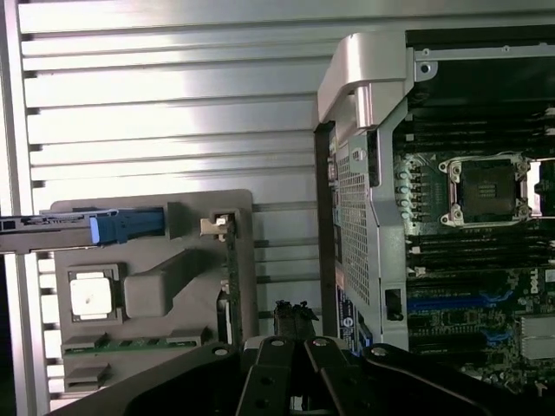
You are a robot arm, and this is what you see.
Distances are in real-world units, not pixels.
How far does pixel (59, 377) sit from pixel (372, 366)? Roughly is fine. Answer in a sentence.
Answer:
The real-world distance between pixel (372, 366) and pixel (59, 377) is approximately 421 mm.
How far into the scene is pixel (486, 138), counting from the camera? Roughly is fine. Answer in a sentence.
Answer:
Looking through the camera, pixel (486, 138) is about 355 mm away.
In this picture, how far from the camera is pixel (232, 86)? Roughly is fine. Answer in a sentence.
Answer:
From where the picture was taken, pixel (232, 86) is about 372 mm away.
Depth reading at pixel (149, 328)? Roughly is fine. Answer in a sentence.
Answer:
Looking through the camera, pixel (149, 328) is about 373 mm away.
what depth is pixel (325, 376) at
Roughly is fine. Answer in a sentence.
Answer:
The camera is separated from pixel (325, 376) by 87 mm.
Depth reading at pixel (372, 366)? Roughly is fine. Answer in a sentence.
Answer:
The distance from the camera to pixel (372, 366) comes out to 98 mm.
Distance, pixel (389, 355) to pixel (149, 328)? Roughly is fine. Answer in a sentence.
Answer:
From pixel (389, 355) to pixel (149, 328) it is 333 mm.
